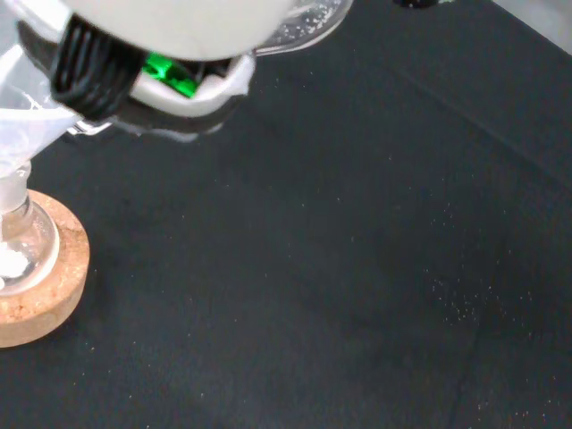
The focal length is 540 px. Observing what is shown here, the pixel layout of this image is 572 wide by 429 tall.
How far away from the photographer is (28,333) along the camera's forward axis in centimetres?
26.3

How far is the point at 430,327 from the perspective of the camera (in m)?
0.376

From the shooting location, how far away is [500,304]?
1.364 feet

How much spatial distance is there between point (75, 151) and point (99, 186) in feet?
0.097

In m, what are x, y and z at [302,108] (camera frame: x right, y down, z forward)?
(0.012, -0.090, 0.461)

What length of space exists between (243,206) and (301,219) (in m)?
0.043

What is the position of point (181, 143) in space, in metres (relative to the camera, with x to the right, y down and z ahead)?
(-0.075, -0.051, 0.385)

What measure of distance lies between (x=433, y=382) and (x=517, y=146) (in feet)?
1.001

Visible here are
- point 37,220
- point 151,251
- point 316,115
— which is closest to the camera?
point 37,220

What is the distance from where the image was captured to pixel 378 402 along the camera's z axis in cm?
32.7

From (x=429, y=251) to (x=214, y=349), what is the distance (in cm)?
19.3

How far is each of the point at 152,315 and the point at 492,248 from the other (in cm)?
28.4

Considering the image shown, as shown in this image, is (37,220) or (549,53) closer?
(37,220)

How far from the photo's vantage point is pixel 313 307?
1.141 ft

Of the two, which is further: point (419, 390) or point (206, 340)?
point (419, 390)

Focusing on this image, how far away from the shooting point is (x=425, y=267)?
0.407 metres

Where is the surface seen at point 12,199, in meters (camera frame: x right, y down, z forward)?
(-0.115, -0.006, 0.229)

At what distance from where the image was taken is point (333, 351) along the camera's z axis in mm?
335

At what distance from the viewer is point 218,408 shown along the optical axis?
0.288 m

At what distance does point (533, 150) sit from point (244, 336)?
0.396 metres

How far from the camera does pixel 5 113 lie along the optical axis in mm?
155

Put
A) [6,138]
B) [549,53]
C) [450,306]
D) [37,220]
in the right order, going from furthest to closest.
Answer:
[549,53] > [450,306] > [37,220] > [6,138]

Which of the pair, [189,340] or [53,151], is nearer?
[189,340]
